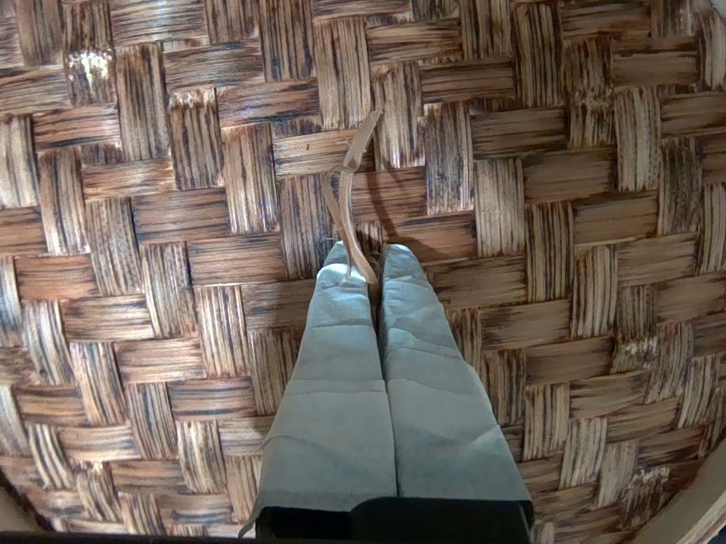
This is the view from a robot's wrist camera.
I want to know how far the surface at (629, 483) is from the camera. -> ~17.8 centimeters
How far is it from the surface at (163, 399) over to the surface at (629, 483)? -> ~16.4 centimeters
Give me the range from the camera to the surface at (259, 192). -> ~14.0 centimeters
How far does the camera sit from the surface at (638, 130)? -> ~14.3 centimeters
